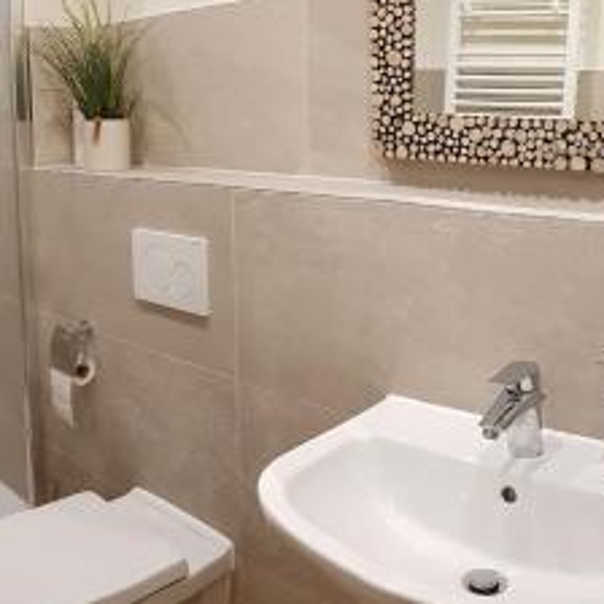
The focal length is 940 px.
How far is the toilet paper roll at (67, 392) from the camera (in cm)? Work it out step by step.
Edge pixels: (92, 359), (63, 421)
Physical size ≈ 17.8 cm
Size in the image = √((92 - 63)² + (421 - 359)²) = 68 px
Distance from the camera = focal length × physical size / size in the image = 940 × 17.8 / 68 = 246.1 cm
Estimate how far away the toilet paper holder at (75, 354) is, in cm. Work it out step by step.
Edge pixels: (80, 321), (80, 386)
Physical size ≈ 16.8 cm
Size in the image = 386 - 321 = 65 px
Distance from the camera = focal length × physical size / size in the image = 940 × 16.8 / 65 = 243.0 cm
